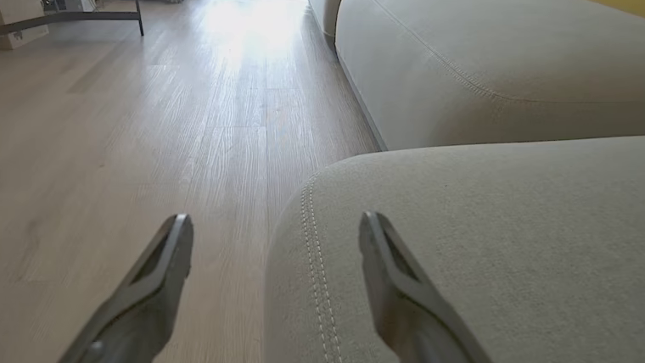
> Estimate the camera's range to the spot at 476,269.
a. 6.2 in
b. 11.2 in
b
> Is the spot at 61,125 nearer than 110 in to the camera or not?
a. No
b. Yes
b
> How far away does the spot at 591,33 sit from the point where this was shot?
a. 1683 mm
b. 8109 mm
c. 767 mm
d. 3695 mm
c
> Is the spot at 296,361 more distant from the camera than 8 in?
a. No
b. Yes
b
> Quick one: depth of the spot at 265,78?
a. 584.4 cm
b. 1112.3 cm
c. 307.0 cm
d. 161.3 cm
d
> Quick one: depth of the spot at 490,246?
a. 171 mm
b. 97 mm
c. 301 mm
c
